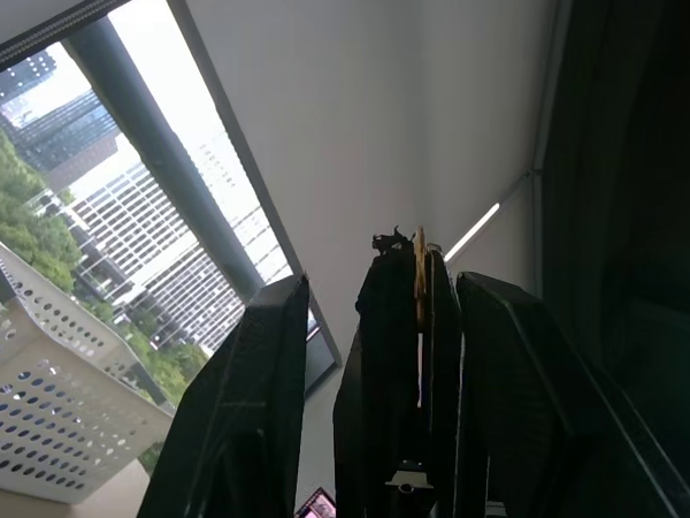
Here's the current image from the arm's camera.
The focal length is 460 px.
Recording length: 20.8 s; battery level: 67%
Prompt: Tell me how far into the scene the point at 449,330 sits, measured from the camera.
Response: 10 centimeters

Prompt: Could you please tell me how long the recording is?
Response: 20.8 s

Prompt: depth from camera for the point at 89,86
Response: 95 centimeters

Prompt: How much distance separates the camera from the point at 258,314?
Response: 8 centimeters

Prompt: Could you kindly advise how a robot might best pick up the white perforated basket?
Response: Grip it gently by its rim.

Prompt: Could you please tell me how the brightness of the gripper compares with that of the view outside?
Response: The gripper is much darker.

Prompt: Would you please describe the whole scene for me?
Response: The photo is a tilted view from inside a room, with dark gripper jaws in the foreground and pale walls or ceiling behind them. A white basket with holes sits on the left, near a window that looks out on trees and tall buildings. A bright strip of light shows near the middle, and the right side is very dark.

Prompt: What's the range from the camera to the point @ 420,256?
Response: 11 centimeters

